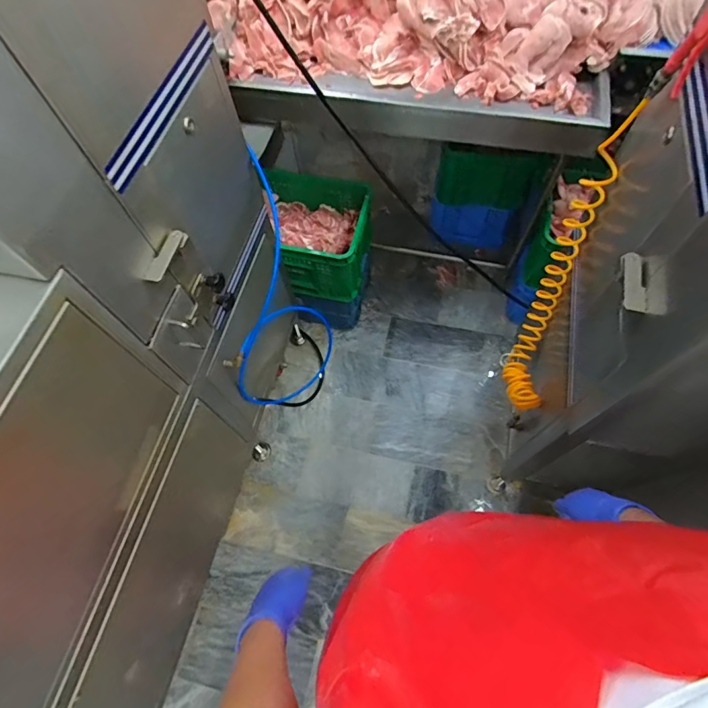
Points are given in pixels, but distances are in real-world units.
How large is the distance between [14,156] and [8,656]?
2.954ft

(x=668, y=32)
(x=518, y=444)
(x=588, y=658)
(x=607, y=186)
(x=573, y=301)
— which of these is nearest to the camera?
(x=588, y=658)

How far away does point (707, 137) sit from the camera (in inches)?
22.47

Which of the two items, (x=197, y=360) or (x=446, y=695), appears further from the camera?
(x=197, y=360)

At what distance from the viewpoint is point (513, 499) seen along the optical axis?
59.84 inches

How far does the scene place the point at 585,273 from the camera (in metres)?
1.04

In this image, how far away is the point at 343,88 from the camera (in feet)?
4.35

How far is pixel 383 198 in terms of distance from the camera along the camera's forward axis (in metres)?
2.25

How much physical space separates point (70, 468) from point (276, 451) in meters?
0.78

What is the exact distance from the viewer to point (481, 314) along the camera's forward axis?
1.88 meters

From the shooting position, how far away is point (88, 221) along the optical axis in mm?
614

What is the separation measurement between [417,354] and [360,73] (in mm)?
1030

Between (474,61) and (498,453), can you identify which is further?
(498,453)

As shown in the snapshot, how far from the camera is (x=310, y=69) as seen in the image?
4.675 feet

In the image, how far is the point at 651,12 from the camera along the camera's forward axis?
1.43m

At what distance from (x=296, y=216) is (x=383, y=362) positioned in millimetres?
678

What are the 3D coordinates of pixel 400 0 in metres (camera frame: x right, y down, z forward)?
(0.150, -1.125, 1.368)

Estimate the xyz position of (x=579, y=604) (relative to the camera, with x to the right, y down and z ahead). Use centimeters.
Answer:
(13.7, 15.3, 26.2)

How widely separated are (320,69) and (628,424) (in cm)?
137.8

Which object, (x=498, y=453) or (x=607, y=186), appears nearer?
(x=607, y=186)

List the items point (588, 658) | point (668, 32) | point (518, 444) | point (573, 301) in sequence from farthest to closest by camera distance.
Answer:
1. point (668, 32)
2. point (518, 444)
3. point (573, 301)
4. point (588, 658)

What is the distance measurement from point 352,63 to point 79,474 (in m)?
1.41

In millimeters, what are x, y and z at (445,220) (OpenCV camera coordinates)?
(439, -635, 2048)
